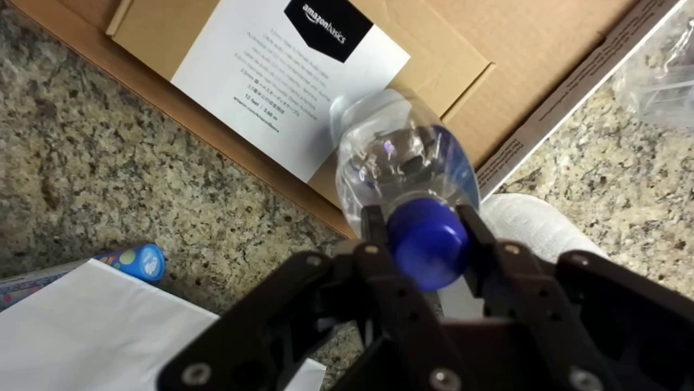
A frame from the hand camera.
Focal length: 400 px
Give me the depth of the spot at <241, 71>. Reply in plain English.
Depth: 29 cm.
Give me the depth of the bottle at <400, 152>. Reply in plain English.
Depth: 19 cm.
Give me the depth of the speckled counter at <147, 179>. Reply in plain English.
Depth: 36 cm.
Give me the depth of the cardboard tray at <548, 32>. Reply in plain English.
Depth: 30 cm.
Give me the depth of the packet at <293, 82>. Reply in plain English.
Depth: 29 cm.
